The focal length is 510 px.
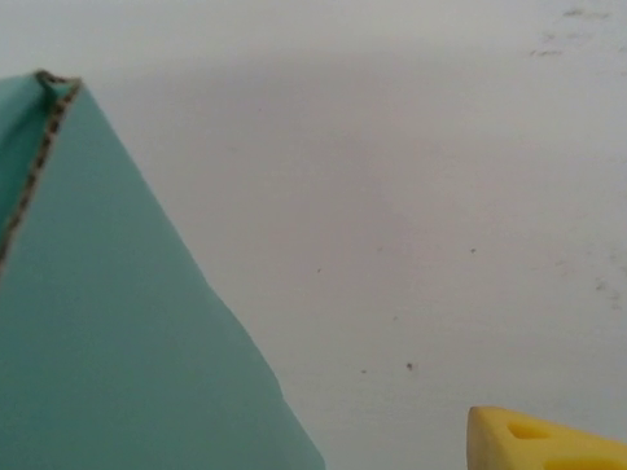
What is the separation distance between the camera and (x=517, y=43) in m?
0.245

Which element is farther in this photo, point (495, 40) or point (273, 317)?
point (495, 40)

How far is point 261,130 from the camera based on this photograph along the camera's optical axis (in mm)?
250

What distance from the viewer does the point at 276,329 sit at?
0.213 m

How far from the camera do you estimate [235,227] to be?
0.233 m

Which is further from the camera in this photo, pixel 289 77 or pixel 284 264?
pixel 289 77

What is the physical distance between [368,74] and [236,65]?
0.069 metres

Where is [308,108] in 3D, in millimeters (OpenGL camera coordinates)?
(-2, 62, -250)

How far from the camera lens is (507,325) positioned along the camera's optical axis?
0.647 feet

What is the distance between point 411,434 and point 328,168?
0.395 ft

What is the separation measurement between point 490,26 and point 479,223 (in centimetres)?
10.9

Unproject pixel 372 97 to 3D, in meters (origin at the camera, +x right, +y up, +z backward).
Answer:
(0.029, 0.067, -0.247)

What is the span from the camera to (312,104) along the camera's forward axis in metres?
0.251

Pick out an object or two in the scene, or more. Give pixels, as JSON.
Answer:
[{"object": "box", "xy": [91, 361]}]

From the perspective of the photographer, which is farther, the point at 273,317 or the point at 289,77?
the point at 289,77

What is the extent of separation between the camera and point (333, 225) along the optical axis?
0.226 meters

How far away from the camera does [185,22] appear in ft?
0.930

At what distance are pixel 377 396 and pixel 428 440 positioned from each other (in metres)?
0.025
